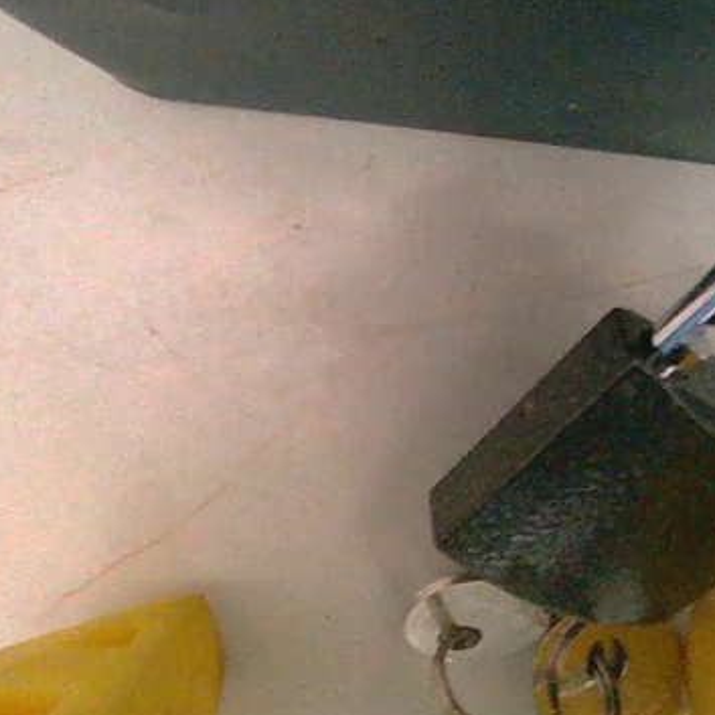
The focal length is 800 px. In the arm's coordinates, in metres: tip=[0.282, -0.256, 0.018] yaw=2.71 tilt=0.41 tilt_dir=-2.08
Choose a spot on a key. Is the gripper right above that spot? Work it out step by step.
Key: at (608, 685)
Where the gripper would land: (449, 635)
Error right in the picture ~ 0.017 m
Error up in the picture ~ -0.003 m
Picture right, in the arm's axes = (cos(yaw), sin(yaw)) = (cos(2.71), sin(2.71)) = (-0.908, 0.418)
Picture up, in the arm's axes = (-sin(yaw), cos(yaw)) = (-0.418, -0.908)
Move = error right * picture right + error up * picture up = 0.017 * (-0.908, 0.418) + (-0.003) * (-0.418, -0.908) = (-0.014, 0.010) m
Target = tip + move = (0.282, -0.256) + (-0.014, 0.010) = (0.268, -0.246) m
Distance to move = sqrt((-0.014)**2 + 0.010**2) = 0.017 m
Lined up (within 0.02 m)? 0.017 < 0.02, so yes
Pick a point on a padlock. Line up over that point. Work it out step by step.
Padlock: at (639, 493)
Where the gripper would land: (449, 635)
Error right in the picture ~ 0.015 m
Error up in the picture ~ 0.022 m
Picture right, in the arm's axes = (cos(yaw), sin(yaw)) = (cos(2.71), sin(2.71)) = (-0.908, 0.418)
Picture up, in the arm's axes = (-sin(yaw), cos(yaw)) = (-0.418, -0.908)
Move = error right * picture right + error up * picture up = 0.015 * (-0.908, 0.418) + 0.022 * (-0.418, -0.908) = (-0.023, -0.014) m
Target = tip + move = (0.282, -0.256) + (-0.023, -0.014) = (0.259, -0.270) m
Distance to move = sqrt((-0.023)**2 + (-0.014)**2) = 0.027 m
Lined up already (within 0.02 m)? 0.027 >= 0.02, so no
